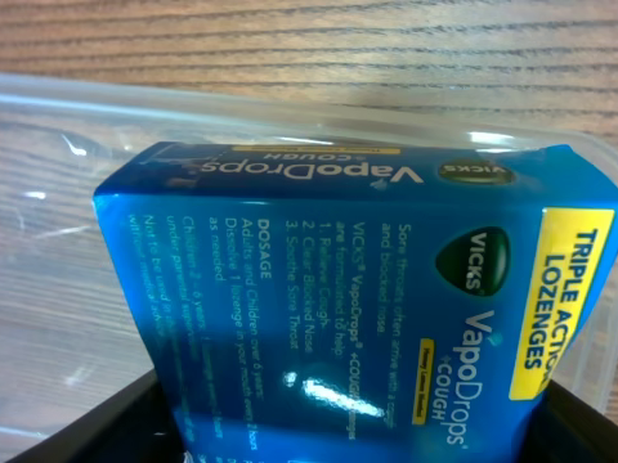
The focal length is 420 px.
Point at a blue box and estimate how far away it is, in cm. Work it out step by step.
Position in the image: (362, 282)
Edges: (129, 302), (593, 305)
Size in pixels = √((593 − 129)² + (305 − 302)²) = 464 px
Actual size ≈ 7.0 cm
Depth = focal length × actual size / size in pixels = 420 × 7.0 / 464 = 6.3 cm
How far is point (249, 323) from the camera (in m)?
0.066
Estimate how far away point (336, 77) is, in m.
0.178
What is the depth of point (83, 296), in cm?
21.7
